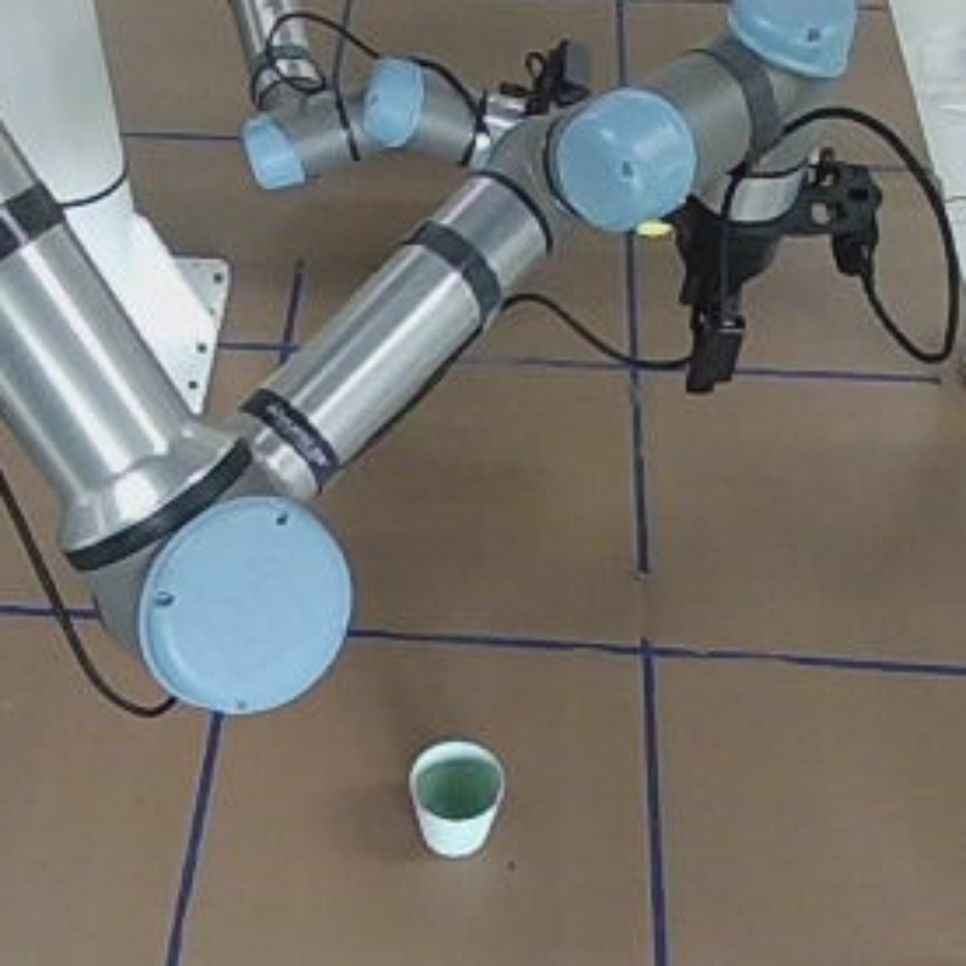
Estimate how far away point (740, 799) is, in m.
1.147
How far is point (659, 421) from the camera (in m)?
1.405
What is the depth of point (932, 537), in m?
1.320
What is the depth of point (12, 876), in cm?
110.1
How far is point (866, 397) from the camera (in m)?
1.445
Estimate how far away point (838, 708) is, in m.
1.200
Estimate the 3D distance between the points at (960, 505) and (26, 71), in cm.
100.7
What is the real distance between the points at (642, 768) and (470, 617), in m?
0.227
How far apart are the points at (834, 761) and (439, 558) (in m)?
0.426
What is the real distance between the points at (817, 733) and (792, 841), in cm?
11.9
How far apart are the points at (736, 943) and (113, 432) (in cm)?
68.4
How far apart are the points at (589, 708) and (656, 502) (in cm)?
27.2
